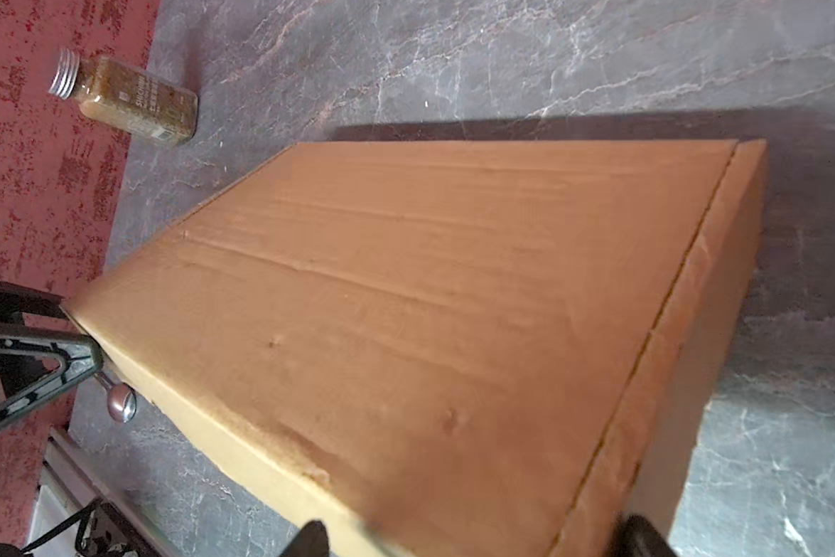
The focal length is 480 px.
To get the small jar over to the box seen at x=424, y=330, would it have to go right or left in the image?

right

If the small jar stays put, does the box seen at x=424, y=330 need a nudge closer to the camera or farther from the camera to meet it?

farther

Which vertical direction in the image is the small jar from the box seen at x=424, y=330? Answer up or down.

up

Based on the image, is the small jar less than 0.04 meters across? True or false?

false

